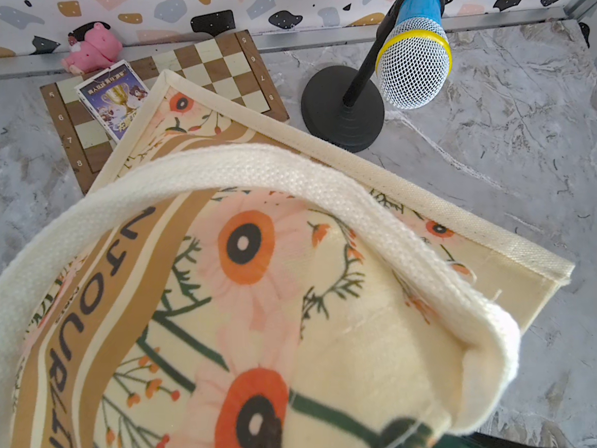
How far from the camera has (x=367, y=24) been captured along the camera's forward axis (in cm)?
55.3

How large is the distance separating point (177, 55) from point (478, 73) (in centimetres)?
45.3

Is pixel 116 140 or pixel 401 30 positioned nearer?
pixel 401 30

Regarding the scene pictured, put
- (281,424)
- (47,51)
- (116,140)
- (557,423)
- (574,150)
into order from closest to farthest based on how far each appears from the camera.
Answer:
(281,424)
(116,140)
(47,51)
(557,423)
(574,150)

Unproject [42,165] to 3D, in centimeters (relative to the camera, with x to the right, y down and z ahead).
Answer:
(-27.4, -5.8, 36.8)

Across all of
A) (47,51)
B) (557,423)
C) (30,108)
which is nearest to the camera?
(30,108)

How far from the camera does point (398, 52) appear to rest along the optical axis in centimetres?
25.0

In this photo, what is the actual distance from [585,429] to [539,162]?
14.06 inches

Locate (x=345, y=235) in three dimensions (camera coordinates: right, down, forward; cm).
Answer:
(1.5, 0.4, 10.8)

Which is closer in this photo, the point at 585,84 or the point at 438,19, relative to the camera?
the point at 438,19

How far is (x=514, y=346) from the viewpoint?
0.084m

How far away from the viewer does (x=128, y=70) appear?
36.6 centimetres

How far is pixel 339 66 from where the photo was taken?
478 millimetres

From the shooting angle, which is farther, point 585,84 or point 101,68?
point 585,84

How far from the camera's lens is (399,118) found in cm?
50.1

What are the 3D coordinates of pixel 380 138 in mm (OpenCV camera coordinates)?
(112, -108, 484)

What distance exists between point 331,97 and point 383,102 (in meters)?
0.077

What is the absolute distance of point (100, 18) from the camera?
40.0 centimetres

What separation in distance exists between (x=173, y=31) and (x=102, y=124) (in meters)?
0.168

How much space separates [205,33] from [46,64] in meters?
0.191

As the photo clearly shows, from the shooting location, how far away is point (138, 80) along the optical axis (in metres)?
0.366

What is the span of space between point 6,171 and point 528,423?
673 mm

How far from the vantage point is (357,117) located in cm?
46.6
